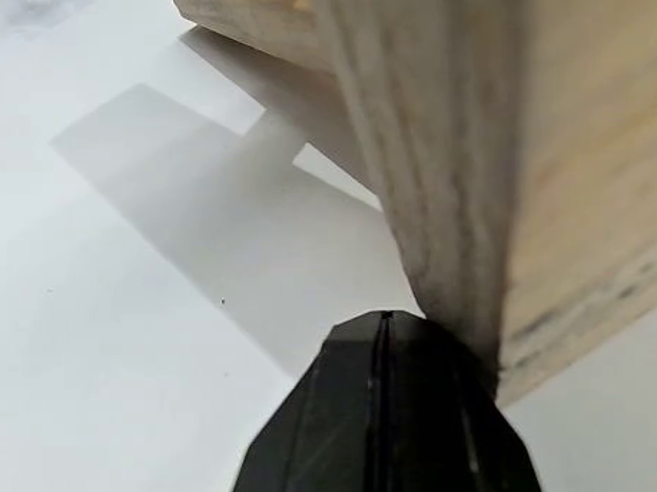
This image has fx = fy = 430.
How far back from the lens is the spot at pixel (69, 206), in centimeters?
About 17.6 cm.
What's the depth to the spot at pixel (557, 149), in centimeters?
Depth: 5.5 cm.
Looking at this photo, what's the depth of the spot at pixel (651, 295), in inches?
It's about 2.8 in away.
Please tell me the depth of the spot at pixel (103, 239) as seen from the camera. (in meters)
Maybe 0.155 m.
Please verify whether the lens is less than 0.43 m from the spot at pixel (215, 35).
yep
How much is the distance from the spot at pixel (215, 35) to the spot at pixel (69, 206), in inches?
I get 4.2 in.
